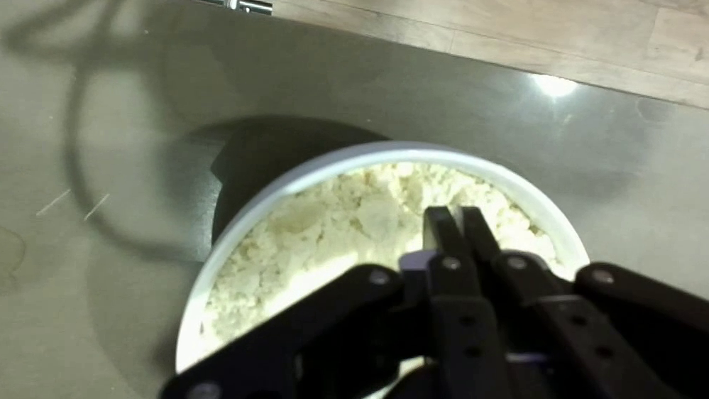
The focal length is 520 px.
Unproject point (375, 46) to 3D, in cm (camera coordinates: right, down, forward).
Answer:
(0.9, -6.9, 23.5)

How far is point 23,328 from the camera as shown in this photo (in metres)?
0.243

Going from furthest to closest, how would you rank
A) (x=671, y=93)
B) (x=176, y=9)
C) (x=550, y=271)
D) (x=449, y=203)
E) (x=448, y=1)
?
(x=671, y=93)
(x=448, y=1)
(x=176, y=9)
(x=449, y=203)
(x=550, y=271)

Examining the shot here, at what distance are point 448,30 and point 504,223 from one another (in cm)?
105.6

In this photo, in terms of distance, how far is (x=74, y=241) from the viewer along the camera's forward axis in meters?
0.236

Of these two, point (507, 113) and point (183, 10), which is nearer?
point (183, 10)

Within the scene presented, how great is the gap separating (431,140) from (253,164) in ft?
0.282

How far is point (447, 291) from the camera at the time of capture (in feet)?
0.378

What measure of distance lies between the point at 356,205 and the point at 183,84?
0.323 ft

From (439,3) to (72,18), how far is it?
1.048 metres

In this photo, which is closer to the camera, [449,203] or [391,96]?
[449,203]

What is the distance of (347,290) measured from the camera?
116mm

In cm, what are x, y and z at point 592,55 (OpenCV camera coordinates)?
(57.4, -34.7, 124.2)

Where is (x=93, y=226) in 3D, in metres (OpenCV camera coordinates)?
(-0.117, 0.012, 0.236)

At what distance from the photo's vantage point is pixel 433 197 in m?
0.193

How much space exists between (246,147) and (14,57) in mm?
97

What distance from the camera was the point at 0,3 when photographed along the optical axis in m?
0.205

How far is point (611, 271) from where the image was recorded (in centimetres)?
12.2

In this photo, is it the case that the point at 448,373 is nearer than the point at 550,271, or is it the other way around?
the point at 448,373

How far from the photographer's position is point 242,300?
0.188 m

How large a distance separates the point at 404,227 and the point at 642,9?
1324 millimetres

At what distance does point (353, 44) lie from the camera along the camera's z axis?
23.3 centimetres

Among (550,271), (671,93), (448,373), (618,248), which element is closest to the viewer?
(448,373)
